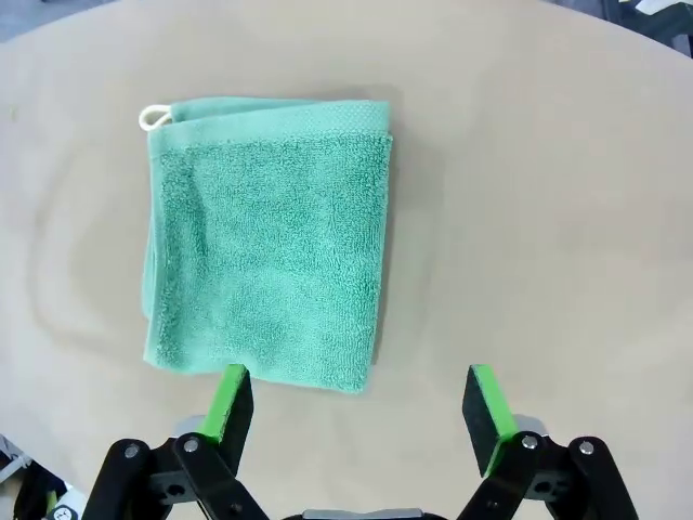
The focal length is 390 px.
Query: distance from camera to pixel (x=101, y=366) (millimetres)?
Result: ~331 millimetres
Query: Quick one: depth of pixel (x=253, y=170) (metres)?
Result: ~0.245 metres
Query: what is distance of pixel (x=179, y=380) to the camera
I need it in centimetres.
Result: ~31.1 centimetres
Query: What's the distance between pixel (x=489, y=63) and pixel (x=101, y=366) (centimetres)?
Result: ~42.5 centimetres
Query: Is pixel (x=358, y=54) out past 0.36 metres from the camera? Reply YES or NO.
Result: NO
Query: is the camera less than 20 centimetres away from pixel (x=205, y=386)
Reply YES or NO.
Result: NO
